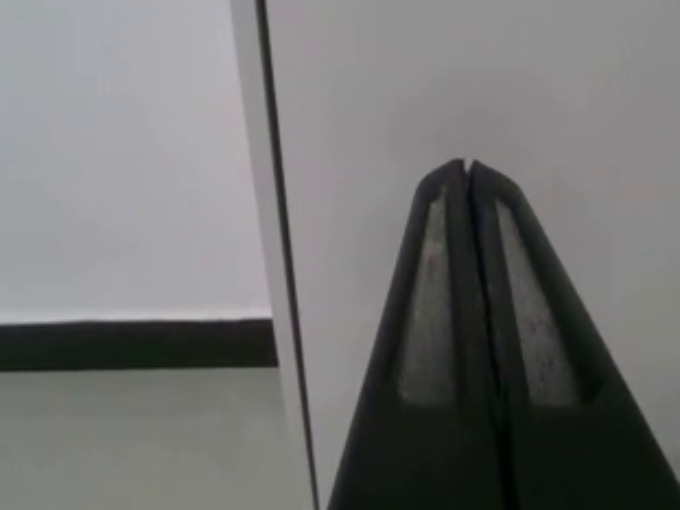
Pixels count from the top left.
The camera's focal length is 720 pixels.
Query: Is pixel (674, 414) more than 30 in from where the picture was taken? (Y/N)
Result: N
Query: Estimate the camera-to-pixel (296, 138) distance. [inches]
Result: Approximately 9.9 in.
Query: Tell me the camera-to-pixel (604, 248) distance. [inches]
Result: Estimated at 11.7 in.
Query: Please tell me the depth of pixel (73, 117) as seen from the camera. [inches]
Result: It's 22.6 in away.
